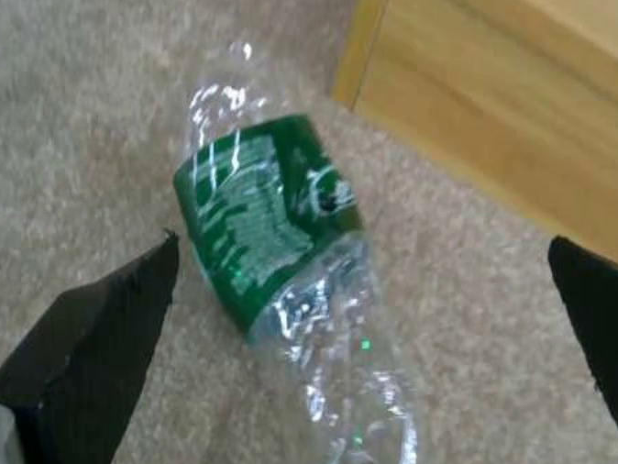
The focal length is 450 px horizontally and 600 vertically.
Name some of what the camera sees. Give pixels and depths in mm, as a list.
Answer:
- green label (270, 217): 159 mm

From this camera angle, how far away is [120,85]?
239 millimetres

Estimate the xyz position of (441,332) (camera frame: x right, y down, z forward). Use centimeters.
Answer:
(6.4, 3.6, 21.1)

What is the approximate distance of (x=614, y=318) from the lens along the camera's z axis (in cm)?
9.3

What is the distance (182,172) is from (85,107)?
0.095 meters

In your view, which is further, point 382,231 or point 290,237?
point 382,231

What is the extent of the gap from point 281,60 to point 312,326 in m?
0.175

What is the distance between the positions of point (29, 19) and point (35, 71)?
0.105 ft

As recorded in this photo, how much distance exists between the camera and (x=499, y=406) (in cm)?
19.7

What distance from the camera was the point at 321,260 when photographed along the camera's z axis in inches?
6.01

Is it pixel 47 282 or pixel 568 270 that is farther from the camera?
pixel 47 282

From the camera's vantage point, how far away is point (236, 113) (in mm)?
166

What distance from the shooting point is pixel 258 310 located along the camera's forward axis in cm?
14.8

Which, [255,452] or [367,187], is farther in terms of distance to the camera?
[367,187]

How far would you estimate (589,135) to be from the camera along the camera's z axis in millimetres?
232

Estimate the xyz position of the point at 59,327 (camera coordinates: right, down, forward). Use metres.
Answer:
(-0.046, 0.013, 0.082)

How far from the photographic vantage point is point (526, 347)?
0.717 ft

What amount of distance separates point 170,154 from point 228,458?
0.387 feet
